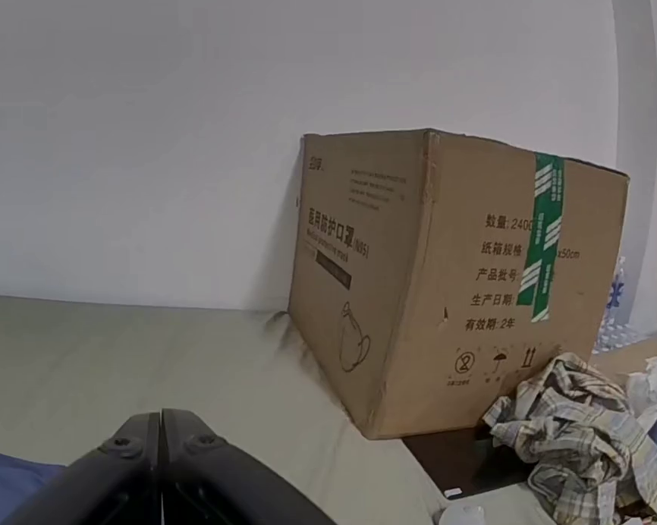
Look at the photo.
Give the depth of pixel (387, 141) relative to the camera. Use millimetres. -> about 723 millimetres
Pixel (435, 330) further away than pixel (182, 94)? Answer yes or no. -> no
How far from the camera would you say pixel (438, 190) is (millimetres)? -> about 626 millimetres
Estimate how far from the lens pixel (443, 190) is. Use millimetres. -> about 629 millimetres
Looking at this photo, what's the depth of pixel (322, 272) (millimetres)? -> about 1007 millimetres
